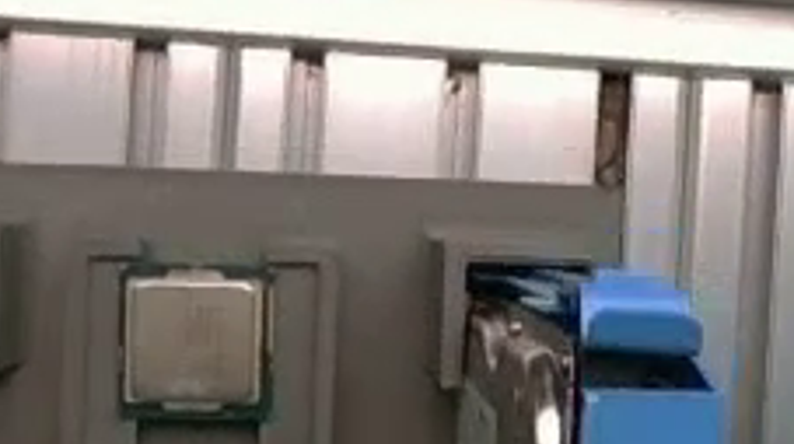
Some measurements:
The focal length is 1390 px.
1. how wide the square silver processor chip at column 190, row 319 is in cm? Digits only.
3.4
